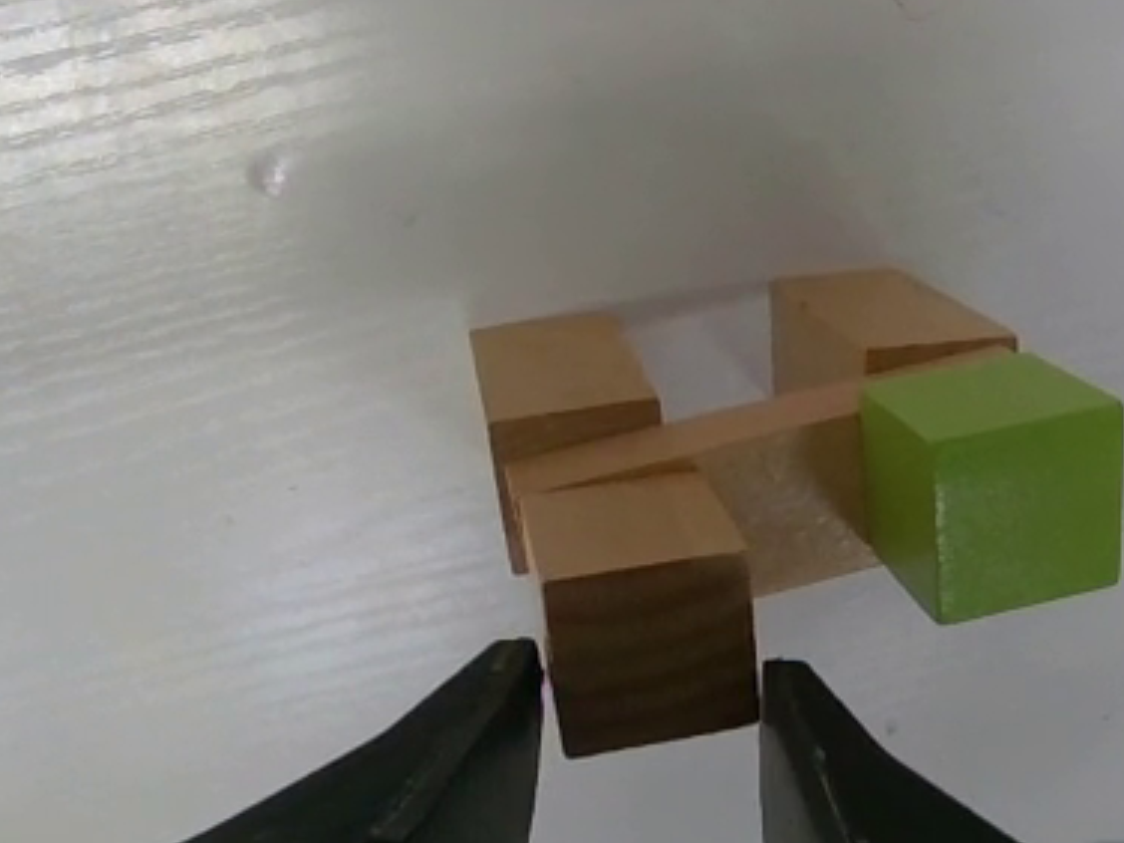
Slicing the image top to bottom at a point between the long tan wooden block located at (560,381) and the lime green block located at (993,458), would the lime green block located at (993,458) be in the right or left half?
right
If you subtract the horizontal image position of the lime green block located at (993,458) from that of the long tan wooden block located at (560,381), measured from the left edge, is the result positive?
no
